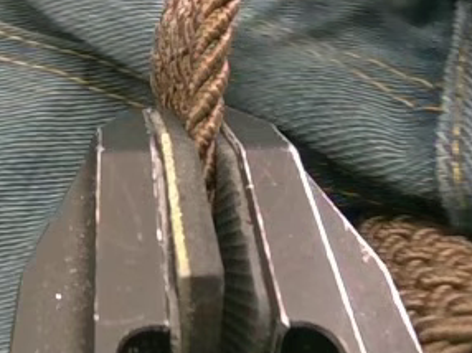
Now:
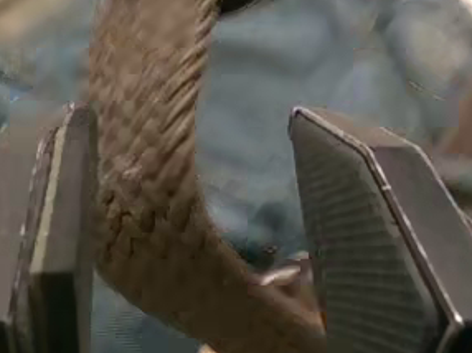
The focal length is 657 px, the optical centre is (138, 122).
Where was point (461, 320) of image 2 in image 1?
on the gripper
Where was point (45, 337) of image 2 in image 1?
on the gripper
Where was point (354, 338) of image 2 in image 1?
on the gripper
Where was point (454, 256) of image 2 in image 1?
on the gripper
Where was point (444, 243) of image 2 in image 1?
on the gripper
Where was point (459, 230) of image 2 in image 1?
on the gripper
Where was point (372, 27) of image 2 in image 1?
out of view
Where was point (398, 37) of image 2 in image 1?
out of view
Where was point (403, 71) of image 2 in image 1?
out of view
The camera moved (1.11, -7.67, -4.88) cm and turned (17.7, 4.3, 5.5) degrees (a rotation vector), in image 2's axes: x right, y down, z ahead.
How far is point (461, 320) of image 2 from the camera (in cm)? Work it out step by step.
Match in image 1: it moves with the camera, so can't triangulate
Depth ≈ 5.7 cm
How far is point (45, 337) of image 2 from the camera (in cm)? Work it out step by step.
Match in image 1: it moves with the camera, so can't triangulate
Depth ≈ 6.3 cm
